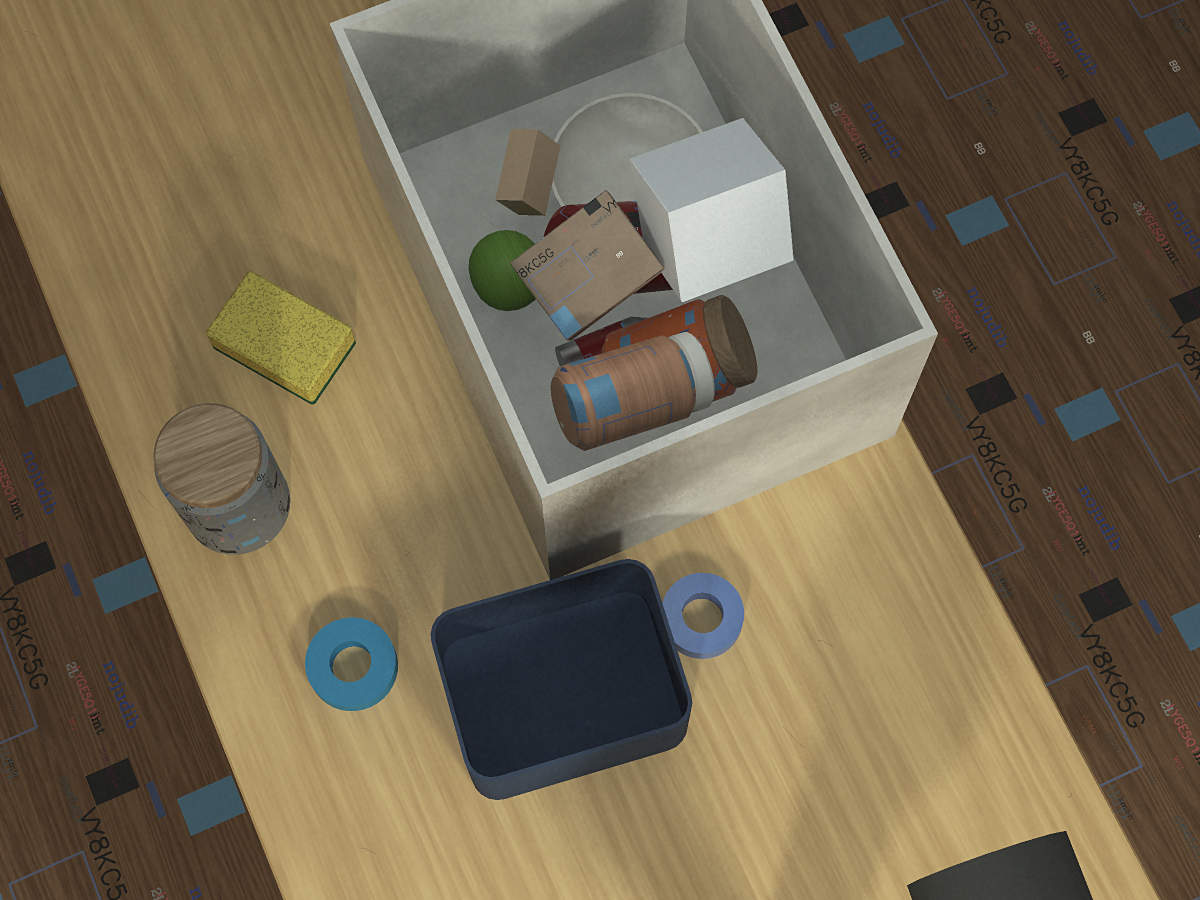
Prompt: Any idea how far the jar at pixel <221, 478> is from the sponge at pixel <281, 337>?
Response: 0.6 ft

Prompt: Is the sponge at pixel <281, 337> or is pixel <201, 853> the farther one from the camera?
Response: pixel <201, 853>

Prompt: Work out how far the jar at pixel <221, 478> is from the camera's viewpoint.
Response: 4.7 ft

